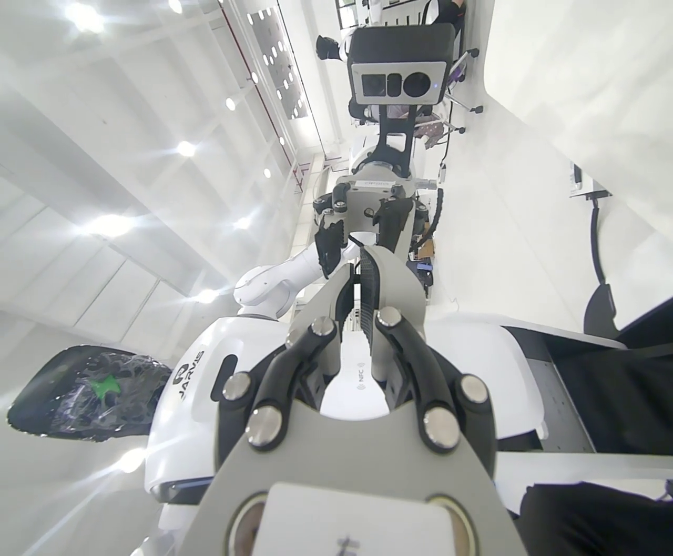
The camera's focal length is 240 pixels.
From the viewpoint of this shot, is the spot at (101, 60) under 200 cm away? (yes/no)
No.
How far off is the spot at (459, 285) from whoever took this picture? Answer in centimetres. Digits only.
305.3
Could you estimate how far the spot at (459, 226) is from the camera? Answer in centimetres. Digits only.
283.2
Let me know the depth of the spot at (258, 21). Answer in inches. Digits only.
216.9
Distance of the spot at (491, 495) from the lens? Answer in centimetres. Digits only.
5.0
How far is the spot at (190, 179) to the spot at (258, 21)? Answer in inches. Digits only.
168.9
